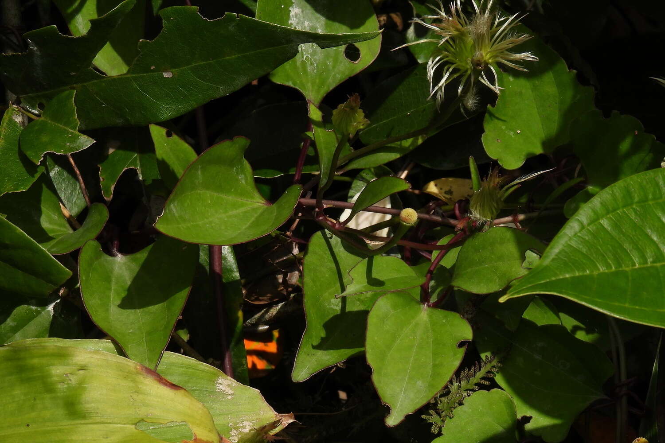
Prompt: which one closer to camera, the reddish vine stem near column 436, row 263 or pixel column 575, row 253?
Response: pixel column 575, row 253

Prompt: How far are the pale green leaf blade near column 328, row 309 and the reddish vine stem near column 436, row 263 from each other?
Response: approximately 2.1 inches

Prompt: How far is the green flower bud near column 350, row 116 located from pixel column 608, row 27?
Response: approximately 7.6 inches

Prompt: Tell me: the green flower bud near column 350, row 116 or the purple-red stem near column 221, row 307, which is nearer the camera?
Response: the green flower bud

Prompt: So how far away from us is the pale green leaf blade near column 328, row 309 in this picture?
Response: approximately 14.1 inches

